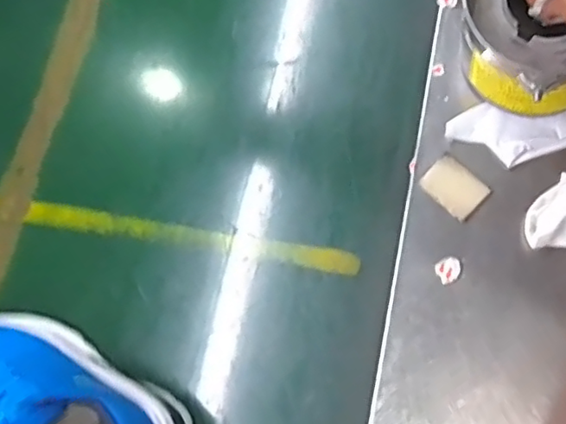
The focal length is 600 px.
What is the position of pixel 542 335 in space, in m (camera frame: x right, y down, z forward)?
(0.222, 0.107, 0.495)

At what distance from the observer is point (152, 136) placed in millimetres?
649

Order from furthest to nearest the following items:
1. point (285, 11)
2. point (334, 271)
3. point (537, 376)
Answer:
point (285, 11) > point (334, 271) > point (537, 376)

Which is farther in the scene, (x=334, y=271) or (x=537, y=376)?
(x=334, y=271)

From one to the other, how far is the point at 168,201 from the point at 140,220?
0.030m

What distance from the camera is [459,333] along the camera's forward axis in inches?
20.04

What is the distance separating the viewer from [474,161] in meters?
0.525

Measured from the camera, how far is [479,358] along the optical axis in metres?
0.501

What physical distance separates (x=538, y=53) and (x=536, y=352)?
0.252m

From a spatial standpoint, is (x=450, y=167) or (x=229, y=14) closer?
(x=450, y=167)

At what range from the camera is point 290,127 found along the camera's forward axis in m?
0.632

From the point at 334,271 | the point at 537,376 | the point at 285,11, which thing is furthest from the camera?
the point at 285,11

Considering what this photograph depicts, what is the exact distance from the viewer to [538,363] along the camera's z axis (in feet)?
1.609

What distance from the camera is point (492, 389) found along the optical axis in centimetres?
49.3

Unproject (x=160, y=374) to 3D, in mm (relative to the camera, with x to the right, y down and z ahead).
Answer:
(-98, 138, 597)

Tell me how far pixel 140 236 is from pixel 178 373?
0.128 metres

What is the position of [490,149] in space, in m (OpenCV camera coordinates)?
(0.190, -0.056, 0.522)

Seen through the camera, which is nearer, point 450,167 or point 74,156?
point 450,167

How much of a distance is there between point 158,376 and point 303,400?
0.130 metres

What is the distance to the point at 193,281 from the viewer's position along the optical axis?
0.601 m

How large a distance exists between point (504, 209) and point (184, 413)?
32.5 cm

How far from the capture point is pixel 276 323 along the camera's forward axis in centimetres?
57.1

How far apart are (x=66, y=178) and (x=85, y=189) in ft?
0.073
